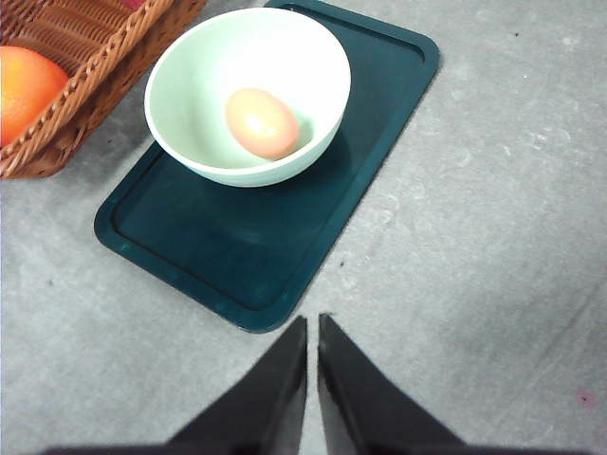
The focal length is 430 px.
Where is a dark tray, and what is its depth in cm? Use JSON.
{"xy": [243, 250], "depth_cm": 29.6}
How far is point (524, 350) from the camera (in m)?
0.257
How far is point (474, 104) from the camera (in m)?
0.328
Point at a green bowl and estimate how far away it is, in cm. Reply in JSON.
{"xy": [277, 51], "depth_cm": 31.8}
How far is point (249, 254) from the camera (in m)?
0.295
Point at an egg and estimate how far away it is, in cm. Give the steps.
Position in the image: (262, 122)
Edges: (227, 100), (295, 146)
Size in the image = √((295 − 227)² + (146 − 100)²) = 82 px
Real size ≈ 5.9 cm
Distance = focal length × real size ÷ size in the image = 430 × 5.9 ÷ 82 = 30.9 cm
